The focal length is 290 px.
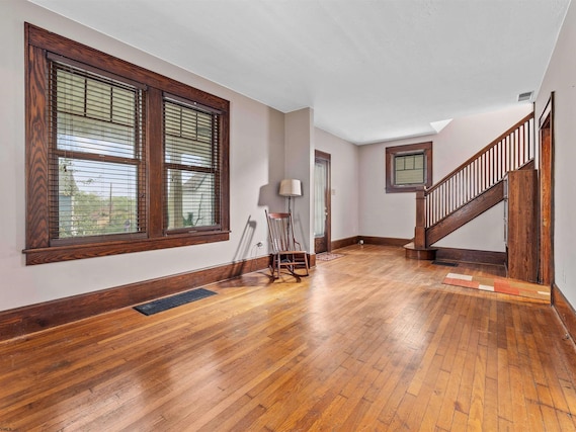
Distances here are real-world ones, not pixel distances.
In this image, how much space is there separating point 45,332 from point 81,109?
2.05 meters

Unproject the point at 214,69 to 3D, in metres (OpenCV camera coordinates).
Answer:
(-0.92, -1.84, 3.60)

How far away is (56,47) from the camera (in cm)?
259

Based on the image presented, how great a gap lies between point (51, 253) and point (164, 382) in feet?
5.67

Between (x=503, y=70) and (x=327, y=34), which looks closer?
(x=327, y=34)

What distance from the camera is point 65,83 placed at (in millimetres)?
2702

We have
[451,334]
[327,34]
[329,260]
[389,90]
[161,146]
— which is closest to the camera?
[451,334]

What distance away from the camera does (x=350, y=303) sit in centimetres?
319

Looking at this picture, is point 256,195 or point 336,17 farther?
point 256,195

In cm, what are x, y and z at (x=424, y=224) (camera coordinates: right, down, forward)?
(281, 17, 585)

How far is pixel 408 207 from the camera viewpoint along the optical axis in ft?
23.6

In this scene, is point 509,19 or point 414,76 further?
point 414,76

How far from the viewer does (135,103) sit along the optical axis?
3.19m

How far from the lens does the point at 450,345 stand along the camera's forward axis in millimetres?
2204

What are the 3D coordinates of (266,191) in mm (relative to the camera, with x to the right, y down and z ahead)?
(-354, -407, 4814)

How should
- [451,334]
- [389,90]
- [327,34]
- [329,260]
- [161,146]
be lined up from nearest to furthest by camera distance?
[451,334] → [327,34] → [161,146] → [389,90] → [329,260]

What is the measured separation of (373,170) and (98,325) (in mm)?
6917

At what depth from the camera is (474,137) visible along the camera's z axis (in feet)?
20.6

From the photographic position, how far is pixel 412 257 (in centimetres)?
581

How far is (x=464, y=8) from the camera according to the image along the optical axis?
2494 mm

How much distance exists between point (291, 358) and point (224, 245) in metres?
2.40

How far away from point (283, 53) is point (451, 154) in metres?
5.10

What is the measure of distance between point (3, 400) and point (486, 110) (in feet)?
22.7
